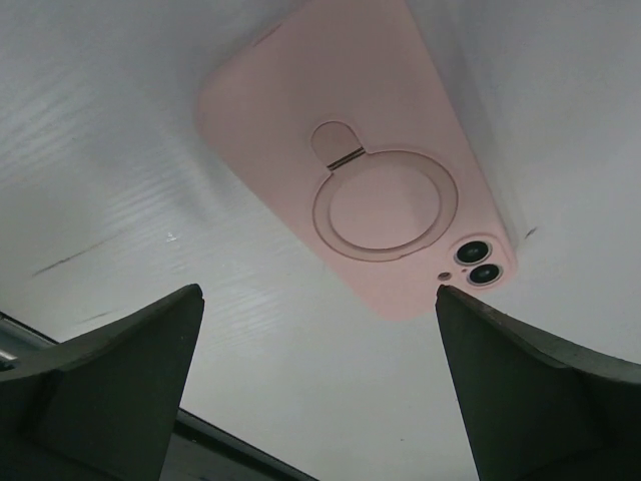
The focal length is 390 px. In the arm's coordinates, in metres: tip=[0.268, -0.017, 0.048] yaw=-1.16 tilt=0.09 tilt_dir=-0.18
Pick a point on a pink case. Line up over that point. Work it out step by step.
Pink case: at (331, 115)
Spot straight below the gripper: (315, 242)
Error right in the picture ≈ 0.006 m
Error up in the picture ≈ 0.056 m
Picture right, in the arm's axes = (cos(yaw), sin(yaw)) = (cos(-1.16), sin(-1.16)) = (0.399, -0.917)
Picture up, in the arm's axes = (-sin(yaw), cos(yaw)) = (0.917, 0.399)
Move = error right × picture right + error up × picture up = 0.006 × (0.399, -0.917) + 0.056 × (0.917, 0.399) = (0.054, 0.017) m
New position = tip + move = (0.268, -0.017) + (0.054, 0.017) = (0.322, 0.000) m
Distance to move = √(0.054² + 0.017²) = 0.057 m
Lined up to begin with (within 0.02 m)? 0.057 ≥ 0.02, so no
